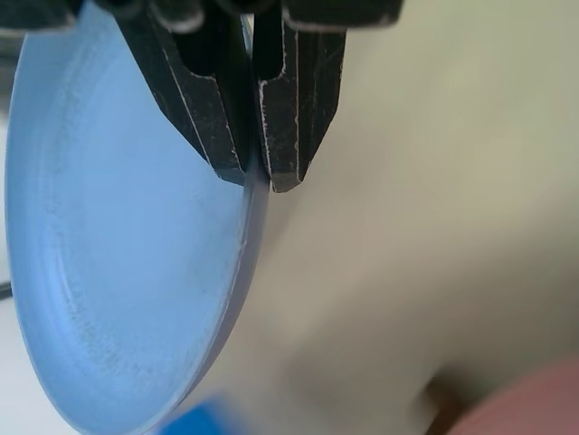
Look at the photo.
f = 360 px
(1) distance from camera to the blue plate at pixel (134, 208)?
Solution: 146 millimeters
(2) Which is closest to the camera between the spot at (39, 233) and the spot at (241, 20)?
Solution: The spot at (241, 20)
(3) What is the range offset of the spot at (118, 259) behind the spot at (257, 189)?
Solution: 71 millimeters
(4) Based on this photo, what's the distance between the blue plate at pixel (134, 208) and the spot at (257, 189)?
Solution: 86 millimeters
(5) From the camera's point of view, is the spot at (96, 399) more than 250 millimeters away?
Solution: No
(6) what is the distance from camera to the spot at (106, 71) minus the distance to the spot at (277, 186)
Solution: 75 millimeters
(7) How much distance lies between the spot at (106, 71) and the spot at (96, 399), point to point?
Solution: 142 millimeters
